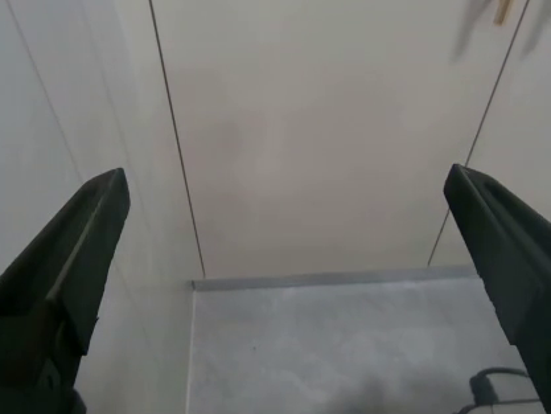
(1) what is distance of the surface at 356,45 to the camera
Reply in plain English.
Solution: 18.8 inches.
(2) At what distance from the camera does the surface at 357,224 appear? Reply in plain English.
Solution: That's 27.7 inches.
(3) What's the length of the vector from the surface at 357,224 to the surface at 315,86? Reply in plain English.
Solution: 10.7 inches
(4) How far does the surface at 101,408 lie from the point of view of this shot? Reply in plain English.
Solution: 13.5 inches.
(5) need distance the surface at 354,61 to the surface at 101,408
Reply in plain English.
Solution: I get 16.9 inches.
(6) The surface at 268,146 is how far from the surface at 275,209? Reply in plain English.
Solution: Somewhere around 4.7 inches.
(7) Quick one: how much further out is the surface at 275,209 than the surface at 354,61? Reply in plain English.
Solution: Roughly 6.4 inches.
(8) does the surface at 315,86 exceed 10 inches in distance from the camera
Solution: yes
